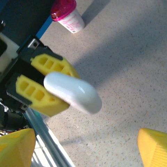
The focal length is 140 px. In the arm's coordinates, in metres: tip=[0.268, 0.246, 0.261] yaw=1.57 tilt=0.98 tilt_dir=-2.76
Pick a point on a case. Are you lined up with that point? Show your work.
Case: at (73, 92)
Where the gripper would land if it went straight down: (143, 141)
Error right in the picture ≈ -0.013 m
Error up in the picture ≈ 0.035 m
Picture right, in the arm's axes = (cos(yaw), sin(yaw)) = (cos(1.57), sin(1.57)) = (0.001, 1.000)
Picture up, in the arm's axes = (-sin(yaw), cos(yaw)) = (-1.000, 0.001)
Move = error right × picture right + error up × picture up = -0.013 × (0.001, 1.000) + 0.035 × (-1.000, 0.001) = (-0.035, -0.013) m
Goal = tip + move = (0.268, 0.246) + (-0.035, -0.013) = (0.233, 0.233) m
Length of the move = √((-0.035)² + (-0.013)²) = 0.037 m
Lined up (within 0.02 m)? 0.037 ≥ 0.02, so no
